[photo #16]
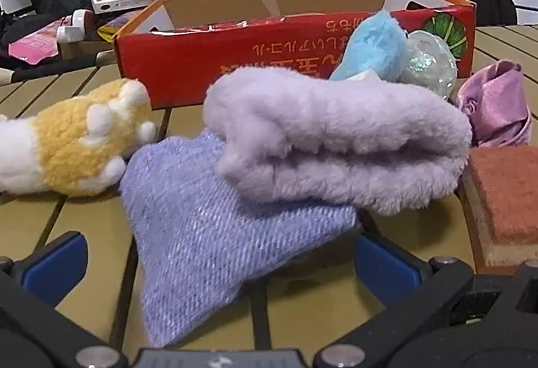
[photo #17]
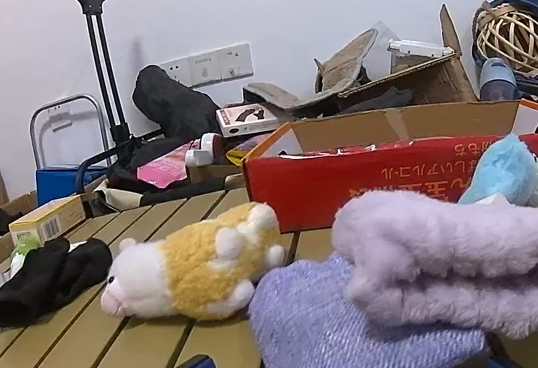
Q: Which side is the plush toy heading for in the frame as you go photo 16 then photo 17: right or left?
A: right
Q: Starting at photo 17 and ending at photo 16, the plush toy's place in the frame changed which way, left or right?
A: left
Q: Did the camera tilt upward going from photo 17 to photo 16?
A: no
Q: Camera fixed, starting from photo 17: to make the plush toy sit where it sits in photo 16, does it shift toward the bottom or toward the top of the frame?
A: toward the top
